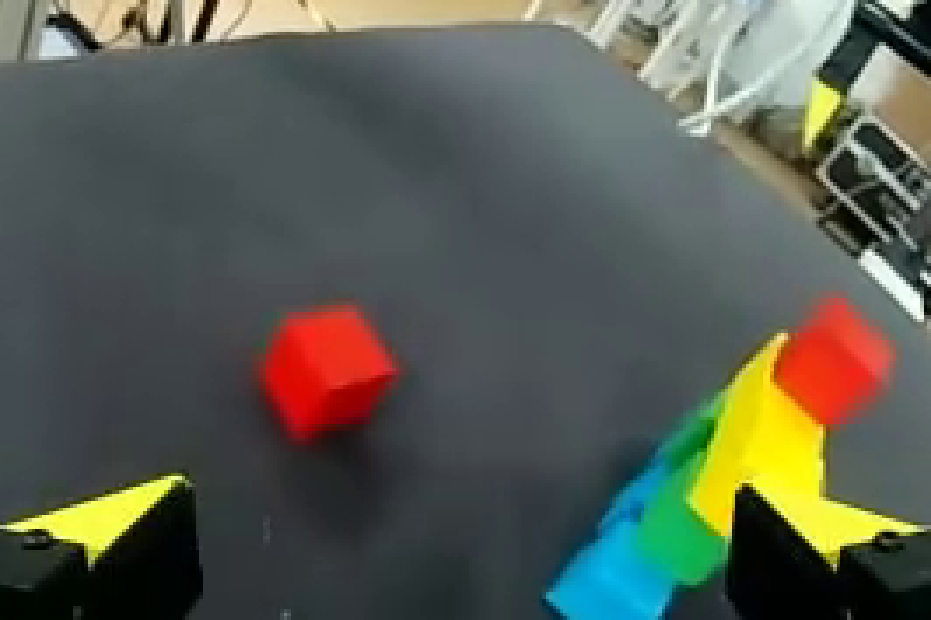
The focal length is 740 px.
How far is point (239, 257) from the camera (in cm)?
29.2
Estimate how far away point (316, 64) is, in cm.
44.7
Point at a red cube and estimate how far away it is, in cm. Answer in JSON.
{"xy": [323, 369], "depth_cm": 23.4}
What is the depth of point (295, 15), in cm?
230.8
